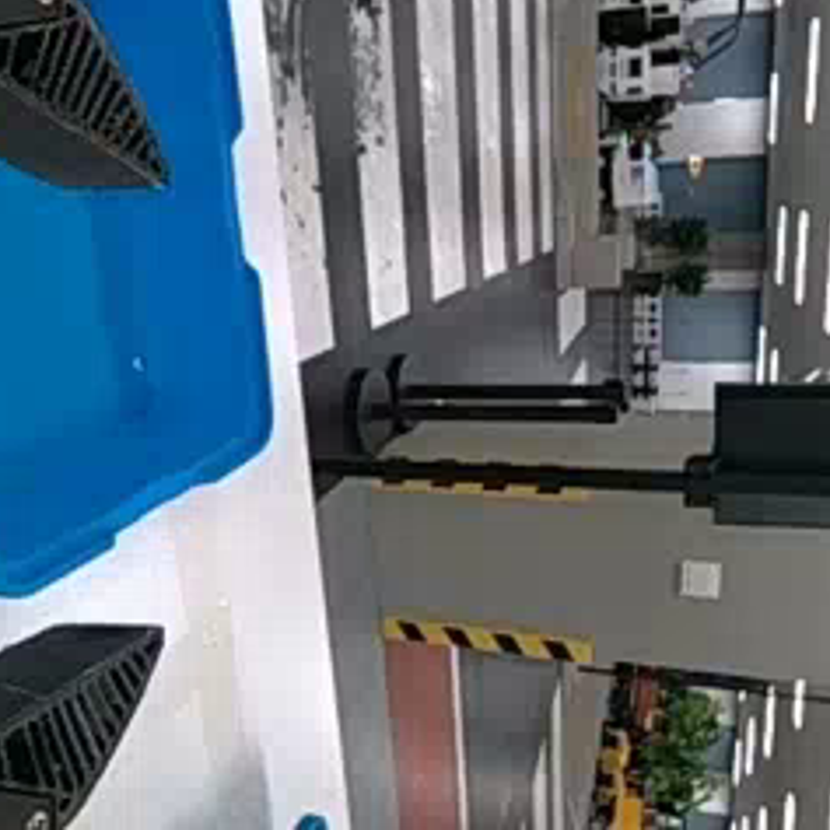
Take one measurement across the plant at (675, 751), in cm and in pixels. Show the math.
True size ≈ 79.0 cm
Edge pixels: (646, 748), (705, 755)
Apparent size = √((705 − 646)² + (755 − 748)²) = 59 px
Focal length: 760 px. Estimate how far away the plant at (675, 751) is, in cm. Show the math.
Distance = focal length × true size ÷ apparent size = 760 × 79.0 ÷ 59 = 1017.6 cm
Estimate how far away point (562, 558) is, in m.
2.633
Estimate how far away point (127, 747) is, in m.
0.494
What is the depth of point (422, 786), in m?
3.531
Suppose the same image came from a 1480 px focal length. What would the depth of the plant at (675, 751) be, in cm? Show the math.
Distance = focal length × true size ÷ apparent size = 1480 × 79.0 ÷ 59 = 1981.7 cm
